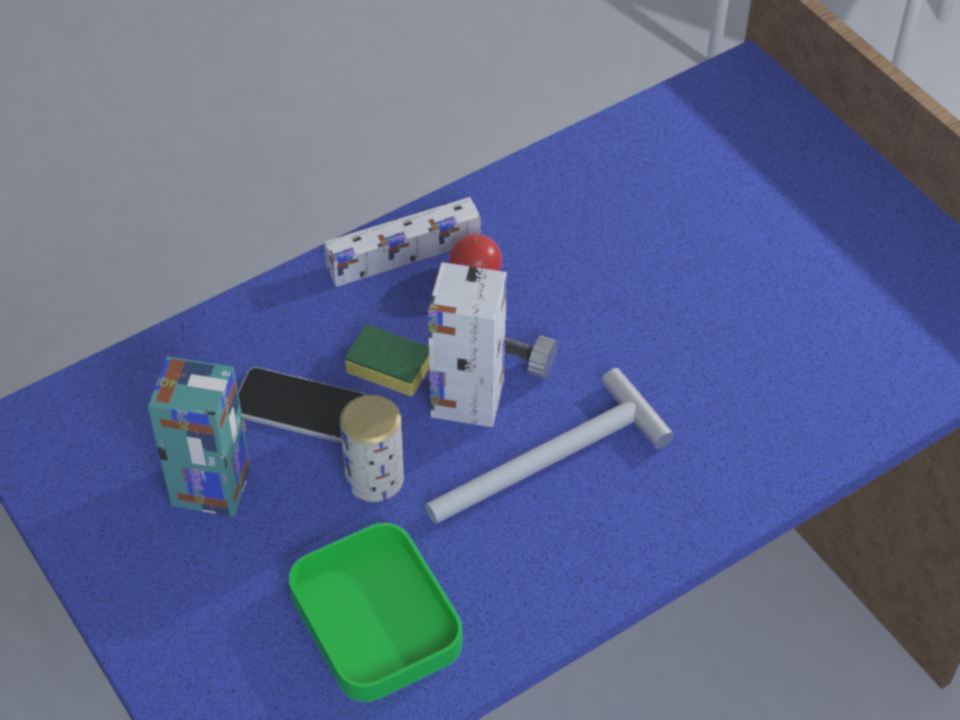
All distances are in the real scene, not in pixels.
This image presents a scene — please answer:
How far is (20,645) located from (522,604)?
1.271 metres

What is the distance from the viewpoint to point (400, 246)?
221.7 centimetres

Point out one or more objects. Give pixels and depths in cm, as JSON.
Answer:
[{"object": "box", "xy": [400, 241], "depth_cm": 221.0}, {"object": "tray", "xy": [375, 611], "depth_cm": 193.8}]

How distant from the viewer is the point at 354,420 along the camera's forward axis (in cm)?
194.9

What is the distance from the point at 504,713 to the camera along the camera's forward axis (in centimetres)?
284.6

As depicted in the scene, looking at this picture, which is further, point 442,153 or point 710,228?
point 442,153

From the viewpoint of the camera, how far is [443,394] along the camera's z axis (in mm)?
2062

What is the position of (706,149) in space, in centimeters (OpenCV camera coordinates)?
(30.1, -28.0, 237.7)

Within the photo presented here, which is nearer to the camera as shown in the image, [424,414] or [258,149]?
[424,414]

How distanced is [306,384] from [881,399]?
26.87 inches

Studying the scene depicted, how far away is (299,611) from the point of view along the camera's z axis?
6.339 feet

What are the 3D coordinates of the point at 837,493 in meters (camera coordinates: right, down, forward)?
(0.410, 0.153, 2.049)

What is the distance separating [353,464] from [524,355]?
0.893ft

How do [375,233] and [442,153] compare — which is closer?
[375,233]

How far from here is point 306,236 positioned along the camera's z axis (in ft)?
11.395

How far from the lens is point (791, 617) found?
2.957 meters

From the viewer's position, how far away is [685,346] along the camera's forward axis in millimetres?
2170

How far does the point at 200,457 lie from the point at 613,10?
7.266 feet
